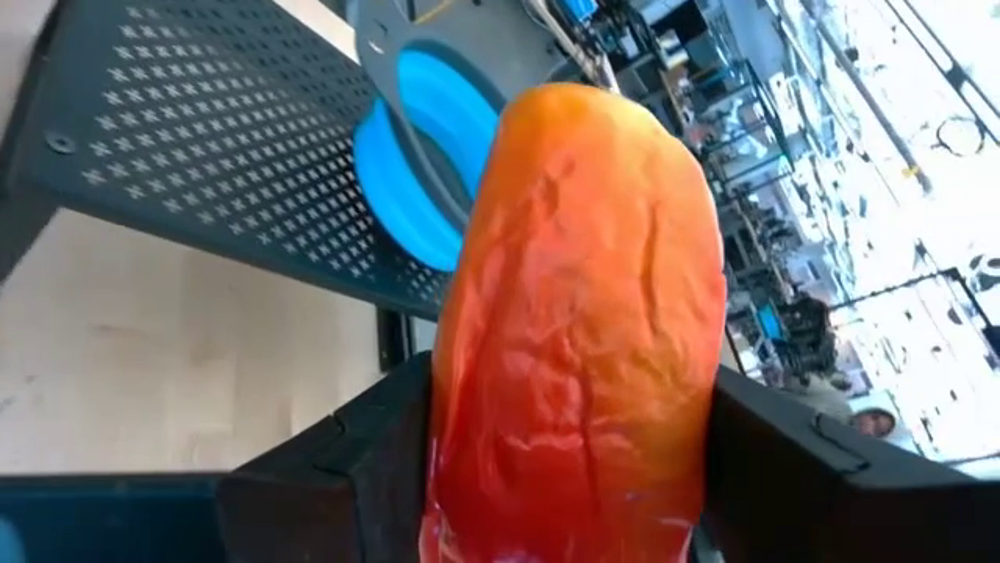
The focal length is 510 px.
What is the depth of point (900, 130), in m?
3.644
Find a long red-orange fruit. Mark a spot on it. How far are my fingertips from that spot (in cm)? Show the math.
Where the fingertips would meet: pixel (550, 371), depth ≈ 10.9 cm
Long red-orange fruit: pixel (578, 344), depth ≈ 8.2 cm
Ahead = object depth − fingertip depth = 8.2 − 10.9 = -2.7 cm
Right of the fingertips ≈ 0.2 cm
Down from the fingertips ≈ -0.9 cm
Distance = √(ahead² + right² + down²) = √((-2.7)² + 0.2² + (-0.9)²) = 2.9 cm
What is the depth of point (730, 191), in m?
5.088
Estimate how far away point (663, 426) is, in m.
0.081
